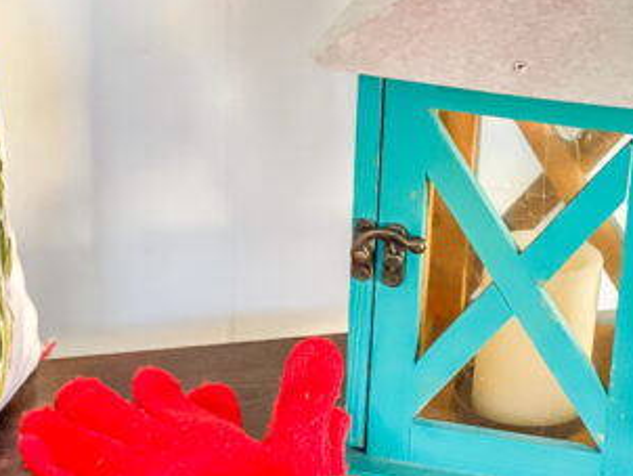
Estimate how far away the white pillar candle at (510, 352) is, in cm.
90.0
